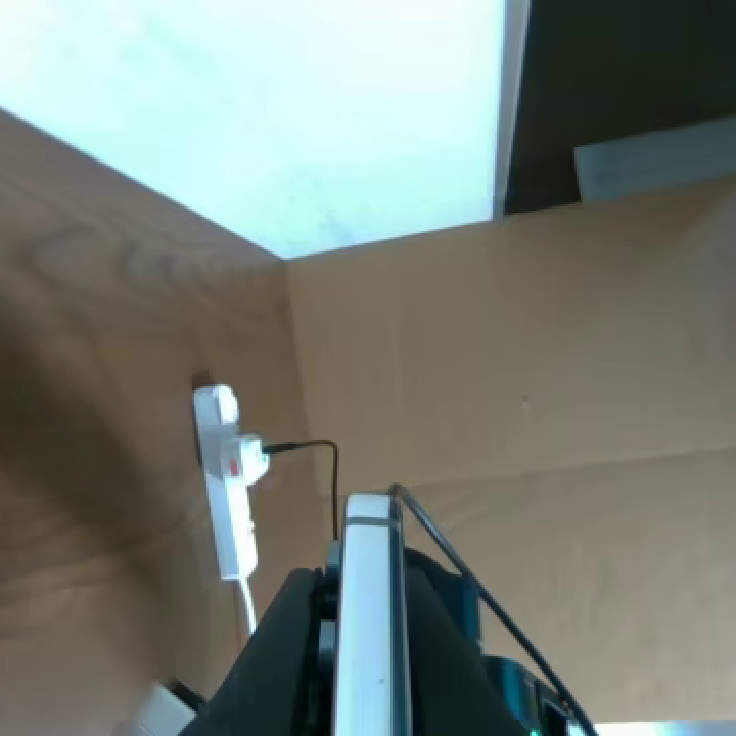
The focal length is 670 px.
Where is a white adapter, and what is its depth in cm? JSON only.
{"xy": [236, 461], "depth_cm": 68.4}
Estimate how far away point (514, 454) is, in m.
1.05
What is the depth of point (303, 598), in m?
0.08
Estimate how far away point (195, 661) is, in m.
0.62
